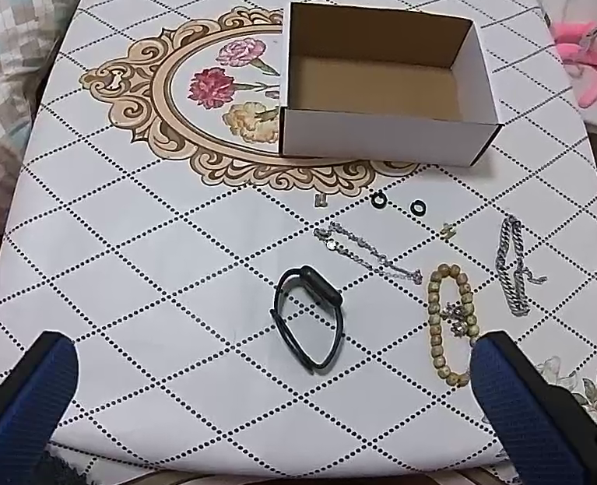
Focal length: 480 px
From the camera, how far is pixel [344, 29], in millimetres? 409 millimetres
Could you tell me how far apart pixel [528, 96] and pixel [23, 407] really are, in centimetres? 51.0 centimetres
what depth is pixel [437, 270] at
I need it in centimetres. 37.8 centimetres
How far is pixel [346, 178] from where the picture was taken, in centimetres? 40.4 centimetres
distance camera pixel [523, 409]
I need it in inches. 3.4 inches
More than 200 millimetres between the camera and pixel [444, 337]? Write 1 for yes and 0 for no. 1
